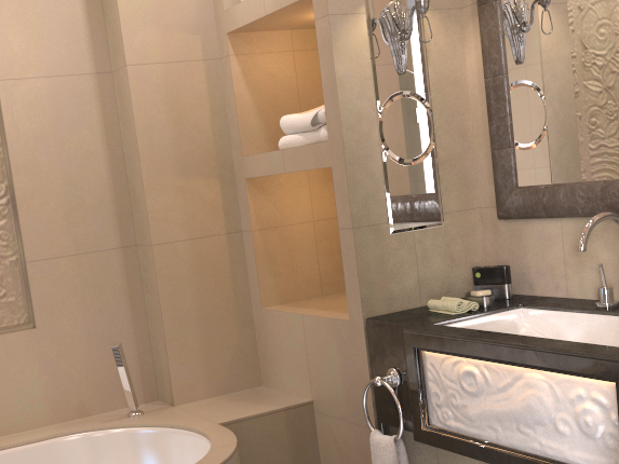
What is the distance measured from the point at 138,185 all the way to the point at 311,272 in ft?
2.43

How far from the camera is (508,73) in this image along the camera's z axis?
2.99m

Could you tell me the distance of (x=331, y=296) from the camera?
3.69 m

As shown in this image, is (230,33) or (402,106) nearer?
(402,106)

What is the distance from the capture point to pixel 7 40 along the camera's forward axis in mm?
3327

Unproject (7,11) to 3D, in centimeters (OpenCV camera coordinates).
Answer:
(-105, -77, 333)

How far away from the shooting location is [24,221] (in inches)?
132

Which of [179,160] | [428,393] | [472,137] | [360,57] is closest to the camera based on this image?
[428,393]

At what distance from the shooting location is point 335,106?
2954mm

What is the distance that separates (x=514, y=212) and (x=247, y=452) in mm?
1174

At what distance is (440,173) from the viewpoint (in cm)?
313

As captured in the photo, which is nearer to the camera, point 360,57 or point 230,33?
point 360,57

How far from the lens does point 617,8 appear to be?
2.62 m

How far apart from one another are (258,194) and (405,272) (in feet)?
2.48

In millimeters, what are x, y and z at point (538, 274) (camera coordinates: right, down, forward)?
(703, 134, 3014)

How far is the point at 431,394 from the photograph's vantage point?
268cm

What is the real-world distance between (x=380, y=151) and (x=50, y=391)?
147 cm

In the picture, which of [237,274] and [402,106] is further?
[237,274]

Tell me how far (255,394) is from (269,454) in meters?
0.33

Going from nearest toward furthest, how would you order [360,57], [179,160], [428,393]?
[428,393] → [360,57] → [179,160]

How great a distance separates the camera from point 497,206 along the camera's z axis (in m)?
3.08

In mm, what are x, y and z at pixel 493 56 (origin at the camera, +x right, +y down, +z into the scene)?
(554, -529, 3011)

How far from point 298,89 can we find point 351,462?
4.61 ft
